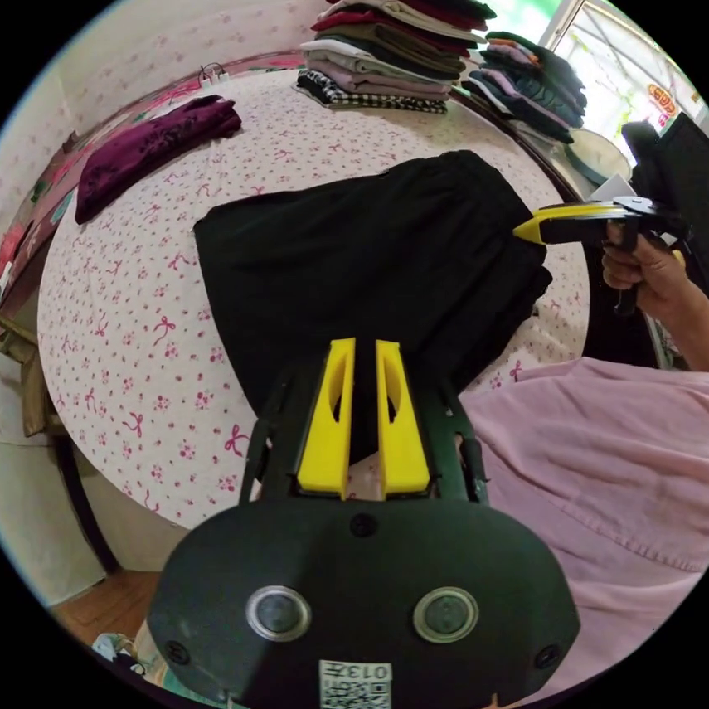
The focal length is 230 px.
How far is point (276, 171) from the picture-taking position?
1.140 ft

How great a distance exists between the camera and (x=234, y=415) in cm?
25.0

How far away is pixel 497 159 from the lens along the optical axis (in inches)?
18.51

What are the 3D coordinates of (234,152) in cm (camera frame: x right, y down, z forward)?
(-27.4, -44.0, 35.6)

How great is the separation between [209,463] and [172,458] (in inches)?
2.18

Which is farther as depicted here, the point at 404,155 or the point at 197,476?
the point at 404,155

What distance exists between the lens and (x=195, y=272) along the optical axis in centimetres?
28.4

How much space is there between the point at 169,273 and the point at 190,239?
6.6cm

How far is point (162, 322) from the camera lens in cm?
26.2

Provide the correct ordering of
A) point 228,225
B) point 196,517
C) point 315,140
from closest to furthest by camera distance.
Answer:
point 196,517
point 228,225
point 315,140

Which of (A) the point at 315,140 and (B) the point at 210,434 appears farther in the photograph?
(A) the point at 315,140

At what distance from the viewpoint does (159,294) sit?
0.27 m

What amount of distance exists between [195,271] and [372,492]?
0.38 metres

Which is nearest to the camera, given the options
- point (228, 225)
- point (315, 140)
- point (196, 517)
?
point (196, 517)

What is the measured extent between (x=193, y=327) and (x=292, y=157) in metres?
0.39

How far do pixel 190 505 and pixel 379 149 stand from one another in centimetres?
71.8

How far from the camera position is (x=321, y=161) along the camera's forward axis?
36.5 cm

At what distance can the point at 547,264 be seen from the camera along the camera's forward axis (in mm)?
377

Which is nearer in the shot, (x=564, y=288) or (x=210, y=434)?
(x=210, y=434)

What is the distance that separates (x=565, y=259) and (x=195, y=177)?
34.20 inches

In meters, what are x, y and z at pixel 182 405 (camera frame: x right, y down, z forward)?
(-0.216, 0.065, 0.243)

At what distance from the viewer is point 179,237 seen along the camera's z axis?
29.4 cm

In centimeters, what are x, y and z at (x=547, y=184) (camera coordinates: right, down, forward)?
(66.1, -58.1, 49.1)
